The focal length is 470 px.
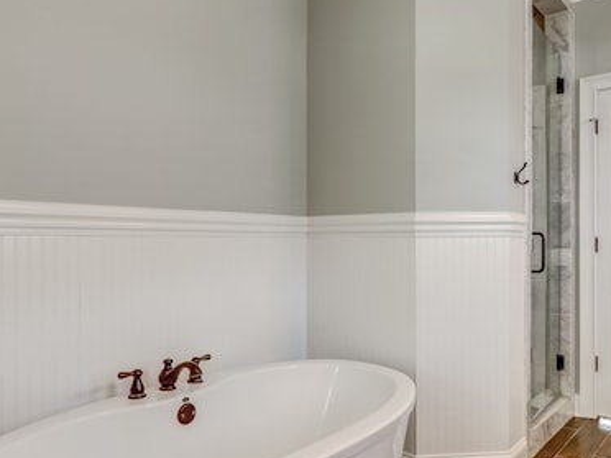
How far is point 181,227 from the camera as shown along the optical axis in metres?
2.02

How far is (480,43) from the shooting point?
2.11 meters

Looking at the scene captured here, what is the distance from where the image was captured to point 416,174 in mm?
2109

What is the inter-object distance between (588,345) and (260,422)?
6.81ft

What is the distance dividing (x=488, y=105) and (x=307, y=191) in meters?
1.00

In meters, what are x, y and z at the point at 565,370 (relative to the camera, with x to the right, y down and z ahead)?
(1.60, 0.86, 2.75)

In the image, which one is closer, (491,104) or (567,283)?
(491,104)

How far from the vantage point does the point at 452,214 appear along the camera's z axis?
2.08 m

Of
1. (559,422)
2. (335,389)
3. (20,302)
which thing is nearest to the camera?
(20,302)

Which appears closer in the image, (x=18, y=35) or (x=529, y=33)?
(x=18, y=35)

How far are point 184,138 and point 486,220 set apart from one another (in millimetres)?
1369

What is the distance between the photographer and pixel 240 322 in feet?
7.38

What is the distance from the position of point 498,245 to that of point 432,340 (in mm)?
526

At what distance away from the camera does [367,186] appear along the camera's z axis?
2293mm

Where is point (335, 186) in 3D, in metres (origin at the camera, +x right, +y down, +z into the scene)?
(0.17, -0.22, 2.43)

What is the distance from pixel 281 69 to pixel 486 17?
3.34ft

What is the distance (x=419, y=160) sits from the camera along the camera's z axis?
2.11 metres

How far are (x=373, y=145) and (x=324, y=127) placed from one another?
343mm

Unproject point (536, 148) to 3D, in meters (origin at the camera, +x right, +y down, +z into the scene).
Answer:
(1.39, -0.48, 2.73)

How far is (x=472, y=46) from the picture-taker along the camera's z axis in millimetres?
2118

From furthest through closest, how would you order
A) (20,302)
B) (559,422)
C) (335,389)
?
(559,422) > (335,389) > (20,302)

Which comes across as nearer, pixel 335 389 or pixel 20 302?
pixel 20 302

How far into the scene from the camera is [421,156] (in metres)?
2.11
